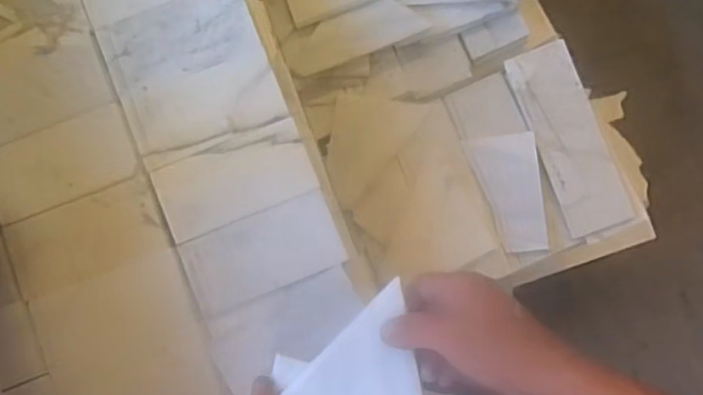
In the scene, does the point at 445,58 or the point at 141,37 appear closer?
the point at 141,37

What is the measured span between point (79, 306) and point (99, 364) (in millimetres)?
61

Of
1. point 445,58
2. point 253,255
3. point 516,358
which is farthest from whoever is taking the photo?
point 445,58

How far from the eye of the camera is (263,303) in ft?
1.983

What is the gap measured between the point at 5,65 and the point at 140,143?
0.156m

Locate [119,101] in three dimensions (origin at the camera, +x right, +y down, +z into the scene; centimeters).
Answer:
(-22.9, -9.5, 62.8)

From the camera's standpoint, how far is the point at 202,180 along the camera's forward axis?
0.614 m

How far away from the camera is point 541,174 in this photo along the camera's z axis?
740 millimetres

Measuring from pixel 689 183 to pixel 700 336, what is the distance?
318 mm

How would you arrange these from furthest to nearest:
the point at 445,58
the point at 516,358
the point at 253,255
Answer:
the point at 445,58 → the point at 253,255 → the point at 516,358

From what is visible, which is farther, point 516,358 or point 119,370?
point 119,370

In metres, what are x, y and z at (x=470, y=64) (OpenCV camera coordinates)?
(0.147, -0.164, 0.772)

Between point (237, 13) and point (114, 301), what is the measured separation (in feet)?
1.013

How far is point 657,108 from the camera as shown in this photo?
1.258 meters

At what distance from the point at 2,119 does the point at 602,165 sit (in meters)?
0.652

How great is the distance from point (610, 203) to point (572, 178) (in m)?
0.051

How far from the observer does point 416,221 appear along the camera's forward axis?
73.8 centimetres

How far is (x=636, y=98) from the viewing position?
1.265 m

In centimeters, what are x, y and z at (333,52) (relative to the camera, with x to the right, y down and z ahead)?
(-2.2, -17.7, 76.7)

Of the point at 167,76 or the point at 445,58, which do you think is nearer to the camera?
the point at 167,76

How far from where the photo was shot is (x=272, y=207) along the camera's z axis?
0.609 metres

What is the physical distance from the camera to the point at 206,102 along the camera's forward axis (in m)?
0.619

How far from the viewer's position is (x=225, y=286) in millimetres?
608
